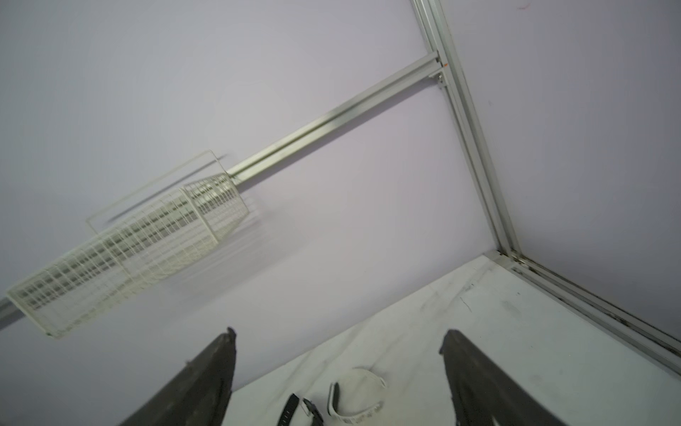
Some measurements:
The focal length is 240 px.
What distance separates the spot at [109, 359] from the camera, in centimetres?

About 52.8 centimetres.

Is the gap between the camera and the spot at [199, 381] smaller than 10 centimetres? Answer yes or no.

Yes

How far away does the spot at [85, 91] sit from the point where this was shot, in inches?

Around 16.2 inches.

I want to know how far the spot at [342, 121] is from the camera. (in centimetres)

43.5 centimetres or so.

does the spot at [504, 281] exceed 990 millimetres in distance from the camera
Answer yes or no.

No

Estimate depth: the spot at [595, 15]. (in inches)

It's about 9.0 inches away.

